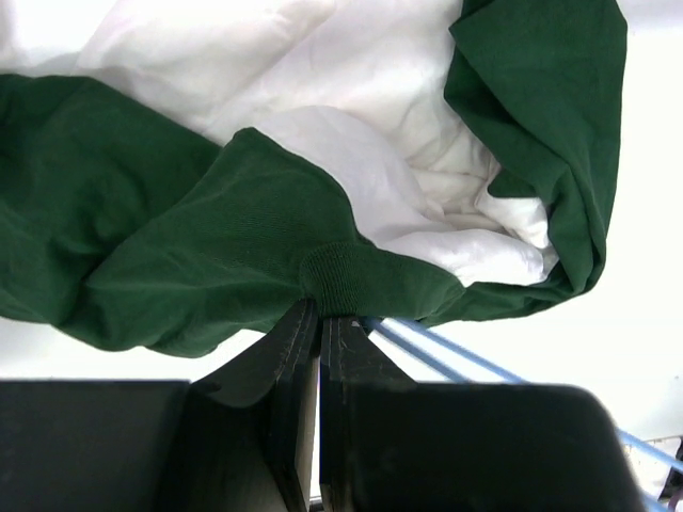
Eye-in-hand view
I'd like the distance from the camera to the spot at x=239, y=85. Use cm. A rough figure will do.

I'd say 26 cm.

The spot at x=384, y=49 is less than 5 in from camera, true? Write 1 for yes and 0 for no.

0

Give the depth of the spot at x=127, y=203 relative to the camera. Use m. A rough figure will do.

I'd say 0.24 m.

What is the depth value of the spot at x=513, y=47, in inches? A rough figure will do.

About 9 in from the camera.

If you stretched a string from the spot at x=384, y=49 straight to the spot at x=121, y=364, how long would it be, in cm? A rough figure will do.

It comes to 32 cm.

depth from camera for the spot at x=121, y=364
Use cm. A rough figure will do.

Roughly 35 cm.

